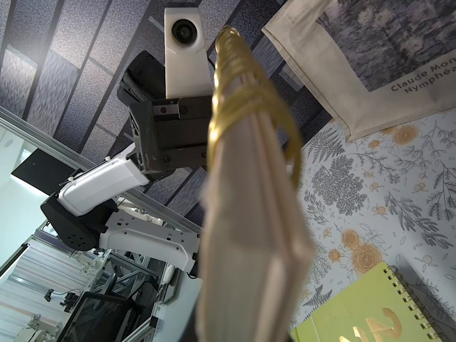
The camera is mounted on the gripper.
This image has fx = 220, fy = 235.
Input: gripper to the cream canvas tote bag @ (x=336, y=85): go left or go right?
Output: Right, no doubt.
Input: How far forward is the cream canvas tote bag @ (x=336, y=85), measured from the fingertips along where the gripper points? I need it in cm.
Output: Still 39.0 centimeters.
